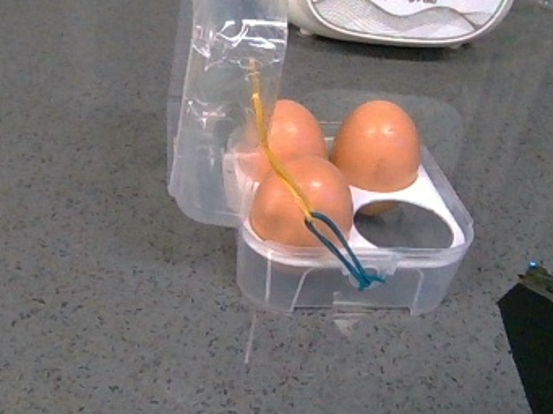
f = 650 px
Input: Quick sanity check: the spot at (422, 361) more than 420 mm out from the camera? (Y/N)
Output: N.
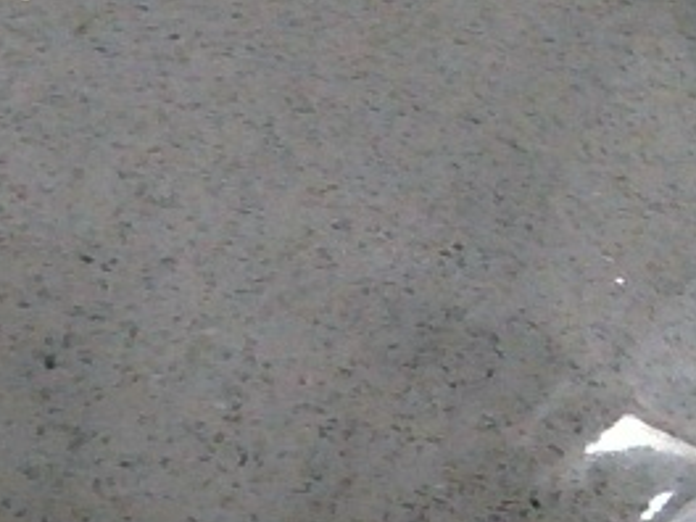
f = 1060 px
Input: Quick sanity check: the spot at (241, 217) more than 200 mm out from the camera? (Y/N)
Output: Y.
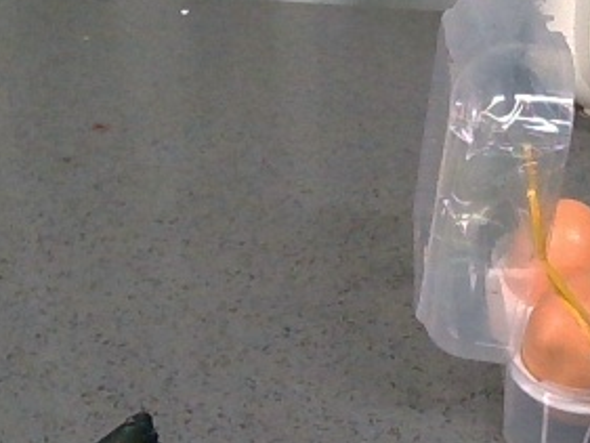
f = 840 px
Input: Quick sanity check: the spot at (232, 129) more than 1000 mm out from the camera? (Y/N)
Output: N.
